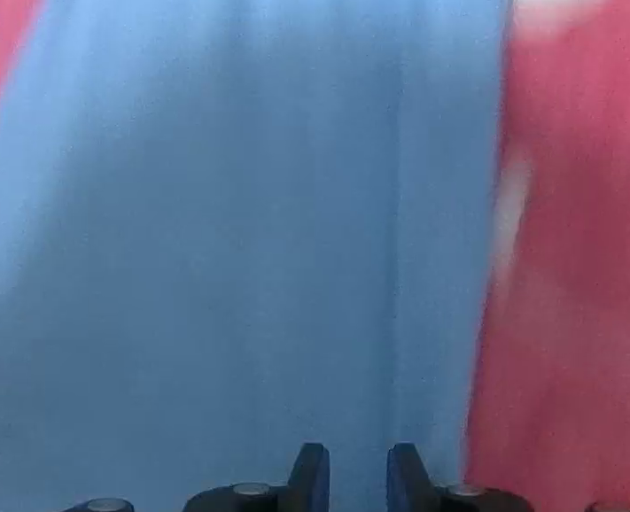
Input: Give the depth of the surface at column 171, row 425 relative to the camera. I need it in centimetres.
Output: 20.4
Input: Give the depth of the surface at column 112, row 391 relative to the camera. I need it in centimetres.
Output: 21.5
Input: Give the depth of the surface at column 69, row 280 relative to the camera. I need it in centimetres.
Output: 23.7
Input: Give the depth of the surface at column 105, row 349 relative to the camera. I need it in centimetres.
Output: 22.1
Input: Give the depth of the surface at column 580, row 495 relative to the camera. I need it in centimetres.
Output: 16.0
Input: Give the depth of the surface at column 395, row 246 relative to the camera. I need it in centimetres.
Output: 20.2
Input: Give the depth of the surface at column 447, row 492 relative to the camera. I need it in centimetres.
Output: 9.7
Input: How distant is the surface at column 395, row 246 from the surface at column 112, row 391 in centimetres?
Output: 10.6
